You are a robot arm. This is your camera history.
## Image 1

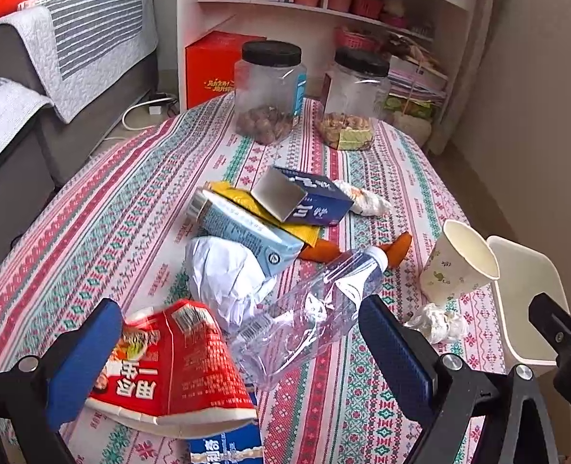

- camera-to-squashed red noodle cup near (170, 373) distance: 17.6 cm
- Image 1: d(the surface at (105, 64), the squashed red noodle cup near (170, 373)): 89.0 cm
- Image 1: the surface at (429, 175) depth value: 48.9 cm
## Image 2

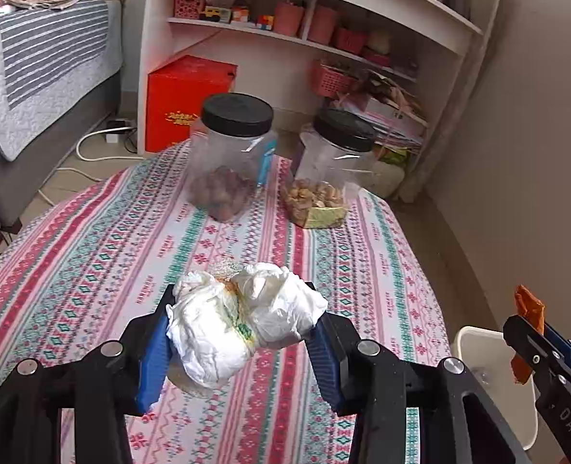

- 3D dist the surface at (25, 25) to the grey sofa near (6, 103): 18.3 cm
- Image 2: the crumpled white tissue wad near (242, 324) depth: 9.5 cm
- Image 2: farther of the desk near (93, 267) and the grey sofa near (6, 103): The grey sofa
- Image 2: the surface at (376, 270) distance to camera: 42.6 cm
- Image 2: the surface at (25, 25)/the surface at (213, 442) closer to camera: The surface at (213, 442)
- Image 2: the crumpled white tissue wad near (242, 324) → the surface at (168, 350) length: 2.6 cm
